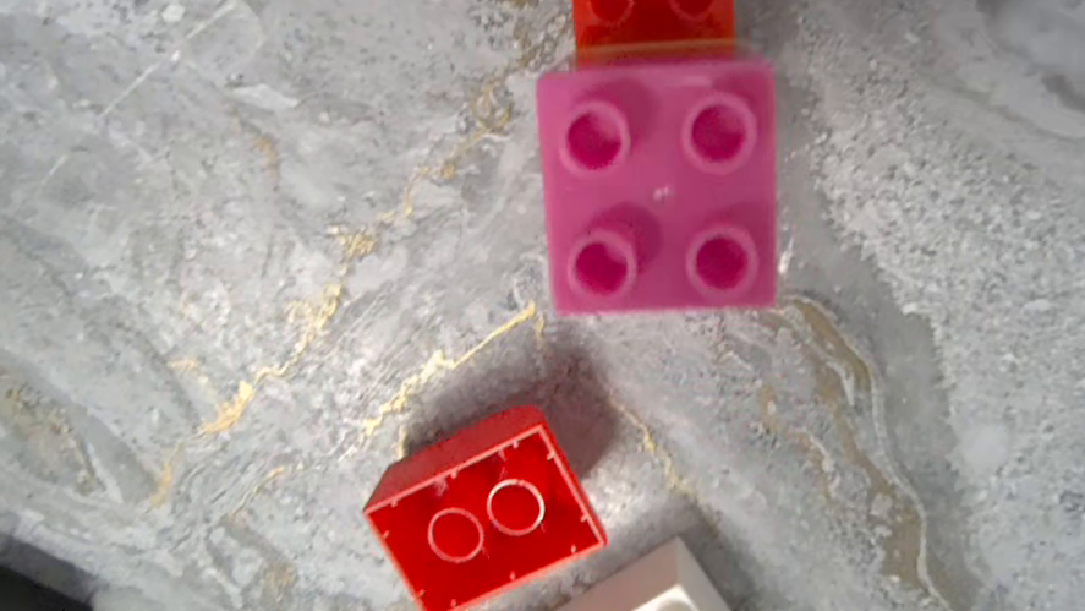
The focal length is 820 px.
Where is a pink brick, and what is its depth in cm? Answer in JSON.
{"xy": [658, 136], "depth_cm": 10.7}
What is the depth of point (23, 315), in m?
0.205
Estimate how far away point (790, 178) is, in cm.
18.8
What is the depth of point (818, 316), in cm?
19.6
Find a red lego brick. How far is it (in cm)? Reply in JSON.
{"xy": [478, 513], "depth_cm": 19.0}
